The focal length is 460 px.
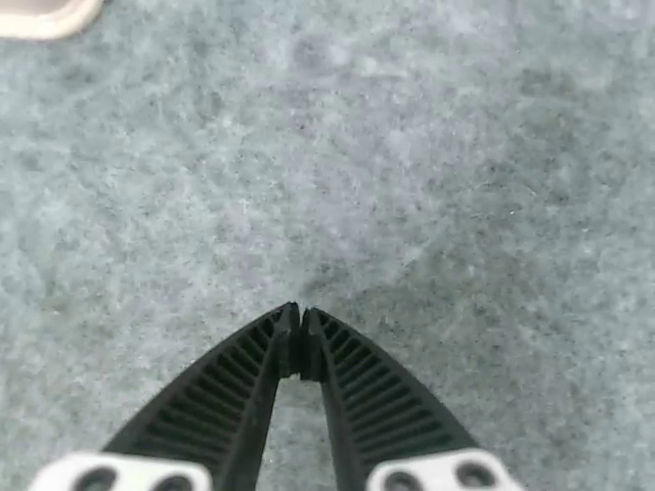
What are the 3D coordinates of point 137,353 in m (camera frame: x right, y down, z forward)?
(-0.056, 0.033, 0.142)

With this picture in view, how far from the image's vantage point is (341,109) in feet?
0.476

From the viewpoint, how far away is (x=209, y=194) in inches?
5.70

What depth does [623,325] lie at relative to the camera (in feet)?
0.458

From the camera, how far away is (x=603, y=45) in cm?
14.4

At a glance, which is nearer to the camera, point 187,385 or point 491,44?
point 187,385

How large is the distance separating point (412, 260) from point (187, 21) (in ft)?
0.340

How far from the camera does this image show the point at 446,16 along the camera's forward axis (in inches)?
5.74

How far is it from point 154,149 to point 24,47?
0.180 feet

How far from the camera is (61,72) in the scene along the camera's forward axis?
149 mm

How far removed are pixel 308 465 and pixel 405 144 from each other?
0.336ft

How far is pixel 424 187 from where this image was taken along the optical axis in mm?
143

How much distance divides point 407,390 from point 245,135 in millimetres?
92

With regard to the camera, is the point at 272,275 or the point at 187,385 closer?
the point at 187,385

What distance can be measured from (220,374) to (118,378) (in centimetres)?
5.8

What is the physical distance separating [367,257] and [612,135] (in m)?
0.084

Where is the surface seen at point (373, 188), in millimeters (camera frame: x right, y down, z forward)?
(16, -18, 144)

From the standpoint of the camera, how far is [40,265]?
0.475 ft

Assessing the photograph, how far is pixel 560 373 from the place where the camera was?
13.9 cm

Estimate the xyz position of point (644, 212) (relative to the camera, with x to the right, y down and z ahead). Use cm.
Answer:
(9.8, -1.0, 14.1)
